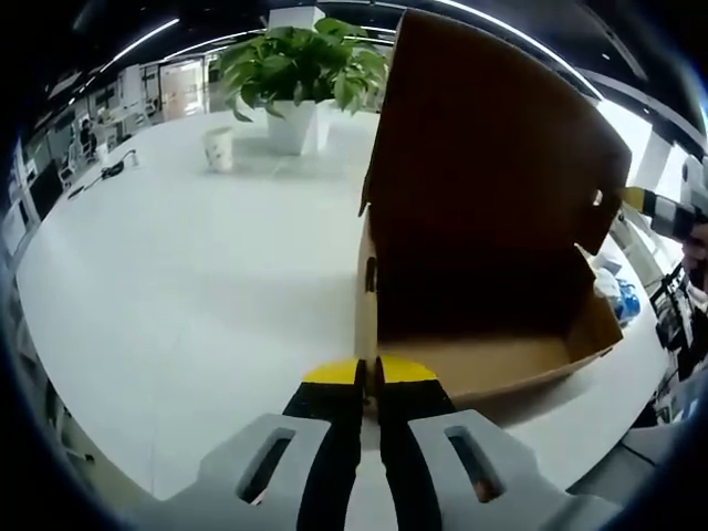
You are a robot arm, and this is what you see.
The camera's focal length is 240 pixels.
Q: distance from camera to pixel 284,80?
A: Around 12 inches
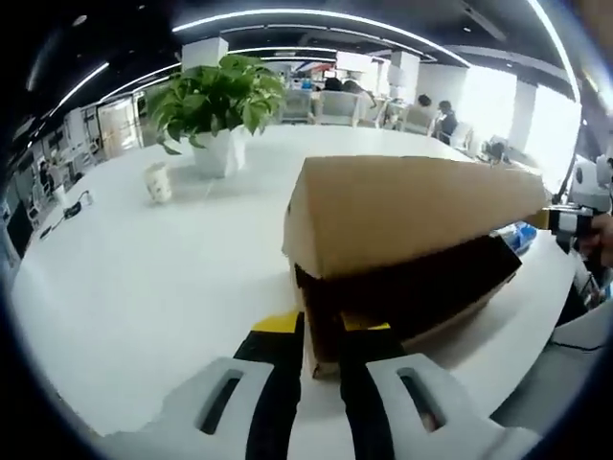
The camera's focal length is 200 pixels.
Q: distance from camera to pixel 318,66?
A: Around 193 inches
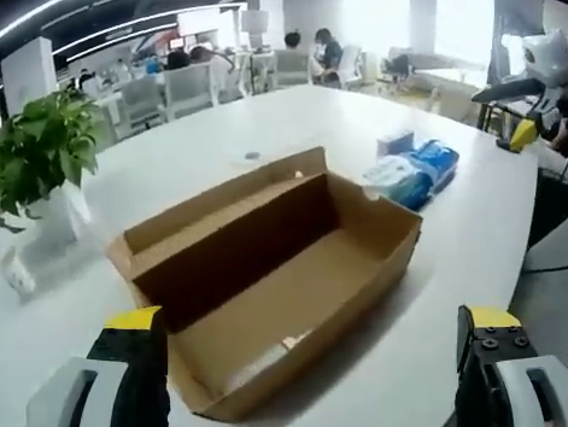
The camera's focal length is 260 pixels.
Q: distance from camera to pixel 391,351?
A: Around 9 inches
